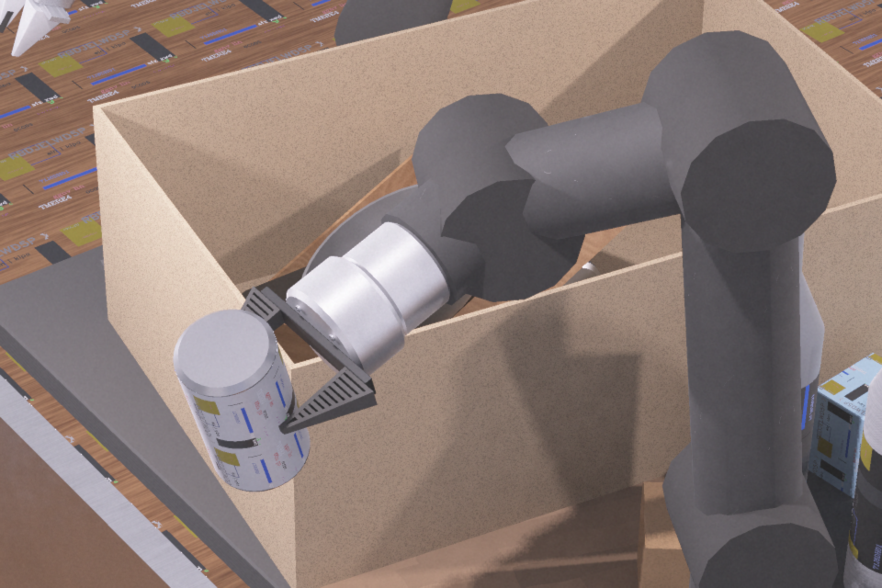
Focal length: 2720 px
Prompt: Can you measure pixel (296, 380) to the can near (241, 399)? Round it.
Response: About 0.3 m.

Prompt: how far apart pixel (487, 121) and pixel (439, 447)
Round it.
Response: About 0.4 m.

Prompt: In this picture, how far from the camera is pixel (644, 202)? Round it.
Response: About 1.7 m.

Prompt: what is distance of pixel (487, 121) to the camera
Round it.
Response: About 1.8 m.

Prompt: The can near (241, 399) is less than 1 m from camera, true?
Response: No.

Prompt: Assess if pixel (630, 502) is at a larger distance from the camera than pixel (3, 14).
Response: No.

